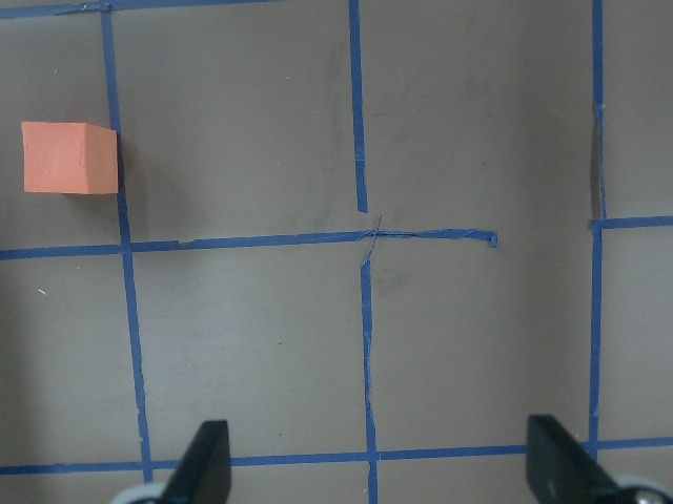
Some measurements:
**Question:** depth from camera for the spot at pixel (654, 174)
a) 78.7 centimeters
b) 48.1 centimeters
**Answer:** b) 48.1 centimeters

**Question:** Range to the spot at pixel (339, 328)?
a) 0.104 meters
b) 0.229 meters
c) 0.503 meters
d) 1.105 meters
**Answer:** c) 0.503 meters

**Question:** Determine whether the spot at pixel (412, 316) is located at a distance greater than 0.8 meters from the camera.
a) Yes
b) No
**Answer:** b) No

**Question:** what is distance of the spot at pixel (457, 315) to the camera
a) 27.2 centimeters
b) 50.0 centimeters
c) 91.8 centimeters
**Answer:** b) 50.0 centimeters

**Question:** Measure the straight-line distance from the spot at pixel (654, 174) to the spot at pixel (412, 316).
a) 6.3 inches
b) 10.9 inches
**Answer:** b) 10.9 inches

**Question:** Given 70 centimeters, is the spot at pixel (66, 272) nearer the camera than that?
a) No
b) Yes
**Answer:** b) Yes

